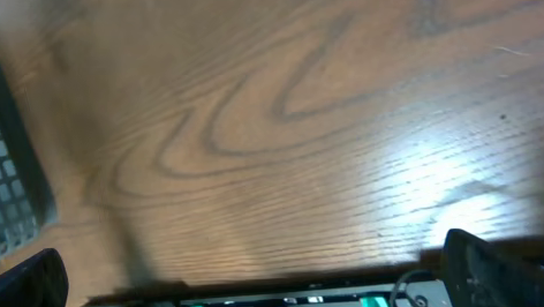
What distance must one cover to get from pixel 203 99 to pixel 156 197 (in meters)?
0.167

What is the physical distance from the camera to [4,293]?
70mm

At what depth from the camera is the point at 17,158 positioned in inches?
24.00

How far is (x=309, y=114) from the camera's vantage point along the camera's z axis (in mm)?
324

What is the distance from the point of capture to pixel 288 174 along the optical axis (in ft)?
1.163

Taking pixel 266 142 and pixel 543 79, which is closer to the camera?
pixel 543 79

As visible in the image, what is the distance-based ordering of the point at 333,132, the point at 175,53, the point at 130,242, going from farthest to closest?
the point at 130,242 > the point at 175,53 > the point at 333,132

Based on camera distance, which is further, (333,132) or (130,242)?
(130,242)

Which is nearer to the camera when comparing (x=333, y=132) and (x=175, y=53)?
(x=333, y=132)

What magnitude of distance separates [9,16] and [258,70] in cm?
48.7

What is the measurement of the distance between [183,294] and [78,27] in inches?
15.03

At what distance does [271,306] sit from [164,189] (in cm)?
18.8

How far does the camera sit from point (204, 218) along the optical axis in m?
0.437

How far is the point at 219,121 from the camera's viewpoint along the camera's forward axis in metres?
0.381

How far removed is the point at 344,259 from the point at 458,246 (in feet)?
0.871

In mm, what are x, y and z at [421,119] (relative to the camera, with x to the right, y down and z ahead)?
(107, -25, 278)

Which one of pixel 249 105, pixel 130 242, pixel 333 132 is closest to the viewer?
pixel 333 132

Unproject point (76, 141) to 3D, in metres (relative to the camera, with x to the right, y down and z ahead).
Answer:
(-0.299, -0.018, 0.548)

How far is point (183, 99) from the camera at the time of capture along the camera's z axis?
40.0 centimetres

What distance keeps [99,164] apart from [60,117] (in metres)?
0.109

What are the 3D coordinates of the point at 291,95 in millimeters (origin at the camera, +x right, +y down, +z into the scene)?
(16, -51, 328)

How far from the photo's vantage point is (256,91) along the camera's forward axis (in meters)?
0.347

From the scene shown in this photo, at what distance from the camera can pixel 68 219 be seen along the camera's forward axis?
63.4 centimetres
